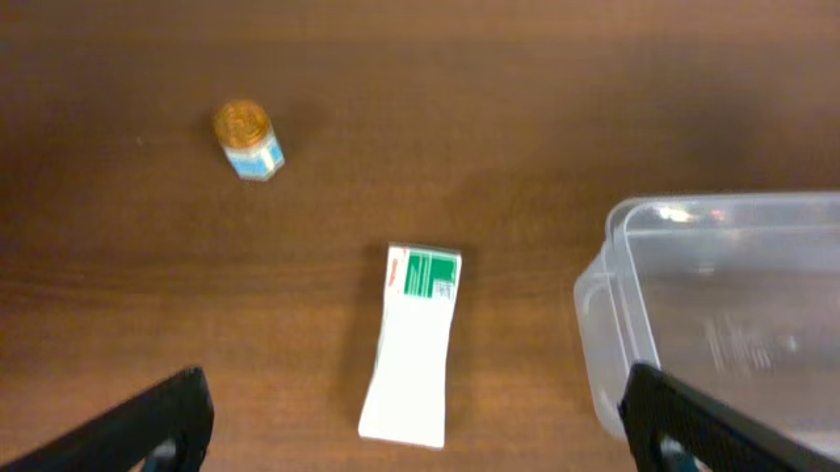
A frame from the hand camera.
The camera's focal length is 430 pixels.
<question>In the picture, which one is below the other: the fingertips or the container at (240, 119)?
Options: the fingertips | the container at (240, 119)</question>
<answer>the fingertips</answer>
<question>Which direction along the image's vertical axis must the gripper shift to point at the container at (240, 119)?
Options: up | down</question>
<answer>up</answer>
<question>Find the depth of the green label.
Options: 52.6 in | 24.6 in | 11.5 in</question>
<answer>11.5 in</answer>
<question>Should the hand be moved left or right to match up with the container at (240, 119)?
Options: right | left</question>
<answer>left</answer>
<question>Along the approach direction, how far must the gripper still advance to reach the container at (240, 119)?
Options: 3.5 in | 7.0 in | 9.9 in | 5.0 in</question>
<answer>9.9 in</answer>
